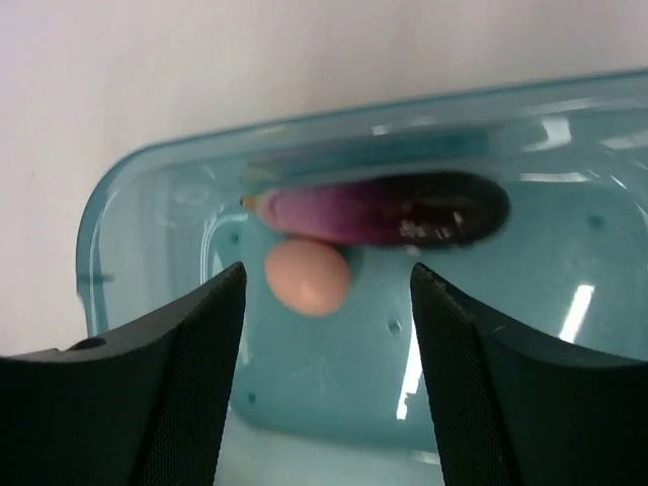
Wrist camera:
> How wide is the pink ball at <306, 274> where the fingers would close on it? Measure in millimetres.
Looks like 53 mm.
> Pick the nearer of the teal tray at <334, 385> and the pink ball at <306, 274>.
Pretty sure it's the pink ball.
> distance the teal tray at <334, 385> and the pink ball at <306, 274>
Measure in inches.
That's roughly 3.9 in.
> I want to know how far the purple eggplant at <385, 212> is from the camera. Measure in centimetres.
It's about 21.8 cm away.
